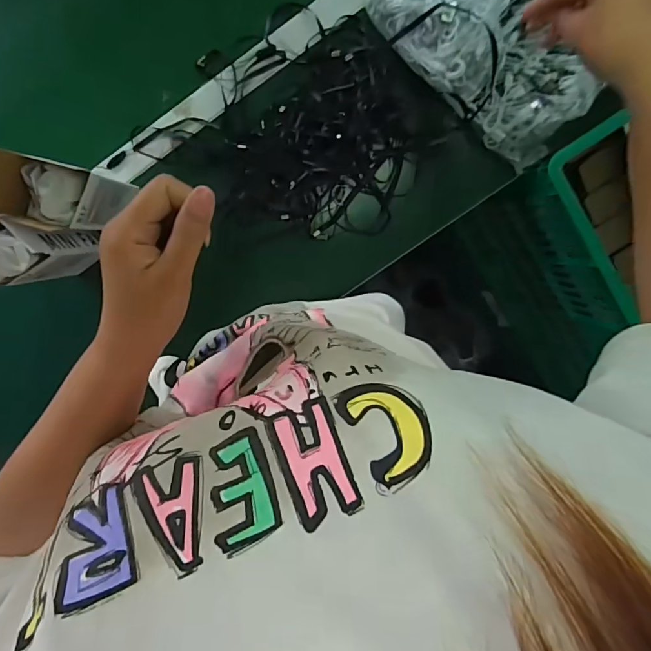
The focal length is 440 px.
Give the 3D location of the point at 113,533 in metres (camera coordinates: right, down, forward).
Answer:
(-0.097, 0.094, 0.200)

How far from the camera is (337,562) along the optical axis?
195 millimetres

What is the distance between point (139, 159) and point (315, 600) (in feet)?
1.82

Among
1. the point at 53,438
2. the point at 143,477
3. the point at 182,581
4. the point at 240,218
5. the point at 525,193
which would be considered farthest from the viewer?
the point at 525,193

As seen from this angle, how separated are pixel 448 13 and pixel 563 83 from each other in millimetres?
164

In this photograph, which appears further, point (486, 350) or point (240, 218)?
point (486, 350)

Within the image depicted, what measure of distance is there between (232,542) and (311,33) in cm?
58.1

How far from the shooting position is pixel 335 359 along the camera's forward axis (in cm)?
25.2

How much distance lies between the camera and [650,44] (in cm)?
35.0

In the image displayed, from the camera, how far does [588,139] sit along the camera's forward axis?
0.56m

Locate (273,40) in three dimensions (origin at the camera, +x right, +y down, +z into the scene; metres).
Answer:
(-0.067, -0.365, 0.539)

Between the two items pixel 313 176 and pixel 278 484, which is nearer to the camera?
pixel 278 484

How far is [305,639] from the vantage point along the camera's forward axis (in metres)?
0.18

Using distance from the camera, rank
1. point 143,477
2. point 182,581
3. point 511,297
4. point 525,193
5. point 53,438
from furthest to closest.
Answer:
point 511,297
point 525,193
point 53,438
point 143,477
point 182,581

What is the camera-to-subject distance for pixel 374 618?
18.1 cm

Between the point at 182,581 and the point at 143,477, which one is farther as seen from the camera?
the point at 143,477

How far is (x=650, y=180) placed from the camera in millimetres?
366

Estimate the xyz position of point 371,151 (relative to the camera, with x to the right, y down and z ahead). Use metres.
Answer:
(0.059, -0.229, 0.573)

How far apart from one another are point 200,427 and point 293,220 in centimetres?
41.4

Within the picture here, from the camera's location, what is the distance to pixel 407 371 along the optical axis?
0.25 m

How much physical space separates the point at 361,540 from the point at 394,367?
90 mm

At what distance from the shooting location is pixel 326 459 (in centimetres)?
21.0

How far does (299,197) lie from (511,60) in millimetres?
307
